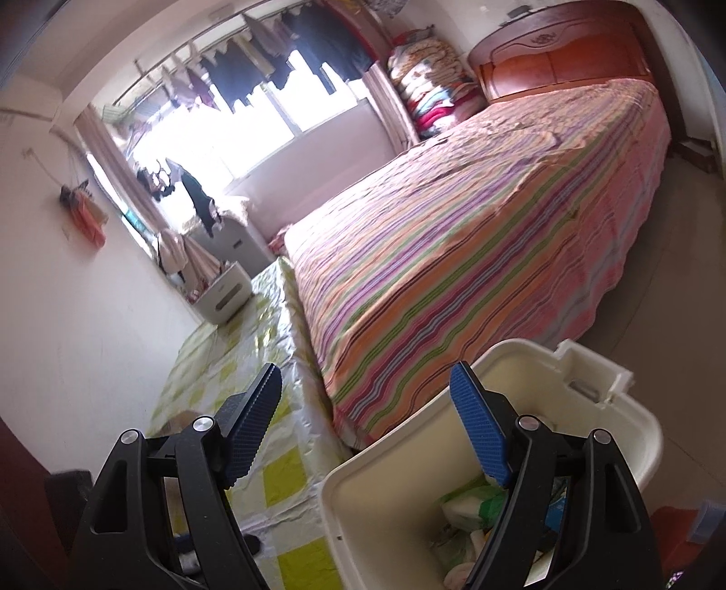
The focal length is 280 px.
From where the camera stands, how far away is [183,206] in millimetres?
1809

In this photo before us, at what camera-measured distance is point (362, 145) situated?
2606mm

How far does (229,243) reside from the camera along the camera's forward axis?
1.992m

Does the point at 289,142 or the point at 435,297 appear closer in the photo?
the point at 435,297

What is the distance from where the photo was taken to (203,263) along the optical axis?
5.555ft

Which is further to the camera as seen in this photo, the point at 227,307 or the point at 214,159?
the point at 214,159

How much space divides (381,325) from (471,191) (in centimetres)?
33.7

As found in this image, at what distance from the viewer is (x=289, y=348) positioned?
434 millimetres

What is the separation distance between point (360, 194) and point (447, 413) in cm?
103.9

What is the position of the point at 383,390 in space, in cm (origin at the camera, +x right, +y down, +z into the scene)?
(2.4, 12.3, 35.1)

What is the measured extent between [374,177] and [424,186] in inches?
28.66

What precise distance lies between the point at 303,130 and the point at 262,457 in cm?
289.4

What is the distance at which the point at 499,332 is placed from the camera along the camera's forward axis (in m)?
0.400

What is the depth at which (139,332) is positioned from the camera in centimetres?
96.8

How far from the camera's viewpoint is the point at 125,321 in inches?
35.87

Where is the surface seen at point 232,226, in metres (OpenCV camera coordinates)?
(-1.033, -0.551, 1.960)

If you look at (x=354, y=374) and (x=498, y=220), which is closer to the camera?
(x=354, y=374)

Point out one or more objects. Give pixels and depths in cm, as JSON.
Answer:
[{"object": "bin", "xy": [389, 489], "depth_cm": 20.0}]
